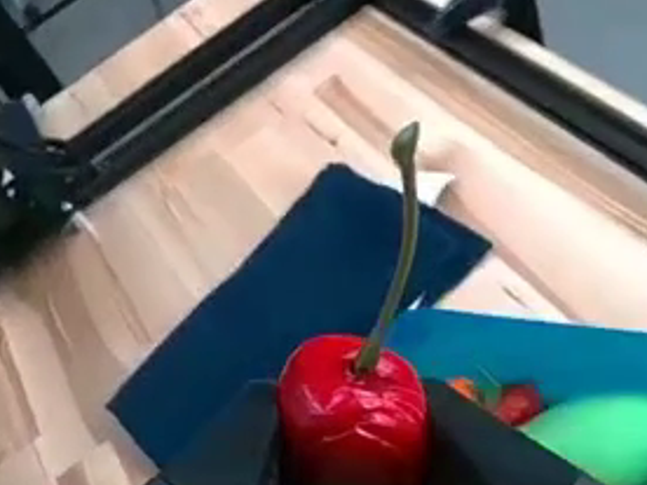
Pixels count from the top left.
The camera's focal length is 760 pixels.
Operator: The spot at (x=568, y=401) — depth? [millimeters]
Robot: 371 mm.
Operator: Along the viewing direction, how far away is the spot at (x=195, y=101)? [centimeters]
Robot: 66.6 cm.
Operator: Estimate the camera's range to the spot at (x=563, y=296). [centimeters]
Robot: 44.4 cm.
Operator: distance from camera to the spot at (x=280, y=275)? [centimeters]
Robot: 50.8 cm.
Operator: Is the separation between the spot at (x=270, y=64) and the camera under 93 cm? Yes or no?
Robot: Yes.
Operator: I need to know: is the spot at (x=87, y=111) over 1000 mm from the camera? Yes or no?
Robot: No.
